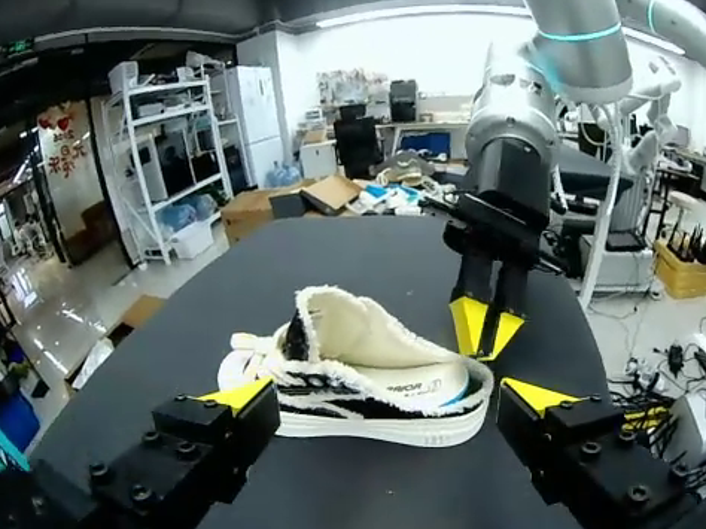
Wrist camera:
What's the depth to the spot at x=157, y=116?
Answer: 235 cm
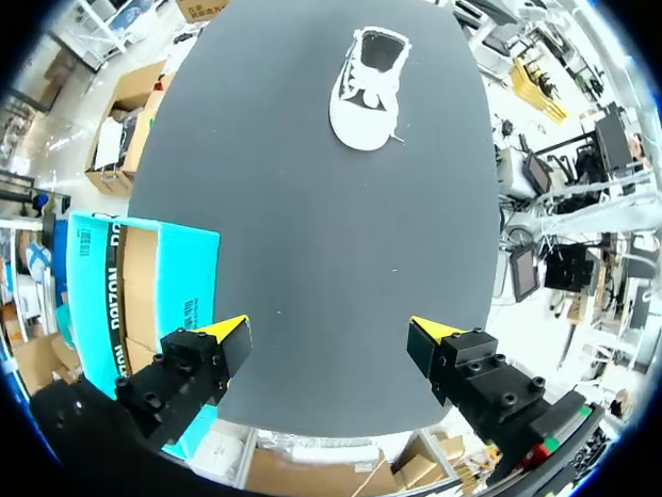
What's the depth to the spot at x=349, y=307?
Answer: 32 cm
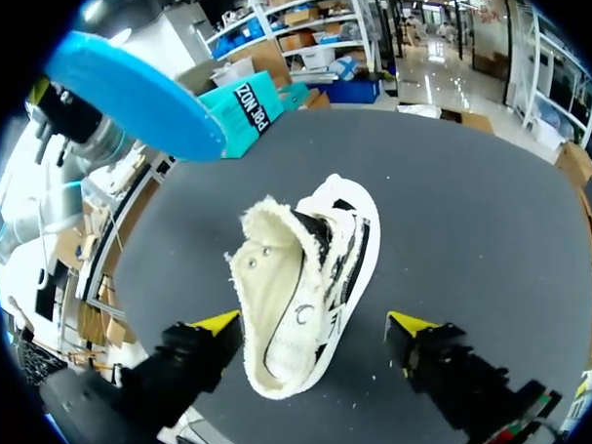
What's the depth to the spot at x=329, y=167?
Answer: 34 cm
